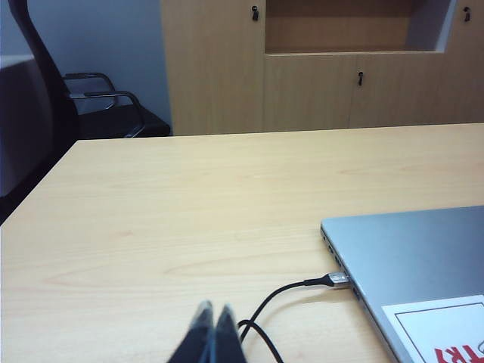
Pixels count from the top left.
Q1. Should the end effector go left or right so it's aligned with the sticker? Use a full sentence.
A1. Relative to my fingers, the sticker is on my right.

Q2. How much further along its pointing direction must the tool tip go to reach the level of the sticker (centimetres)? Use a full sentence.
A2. The forward offset of the sticker from the gripper's fingertips along the gripper's axis is 10.8 centimeters.

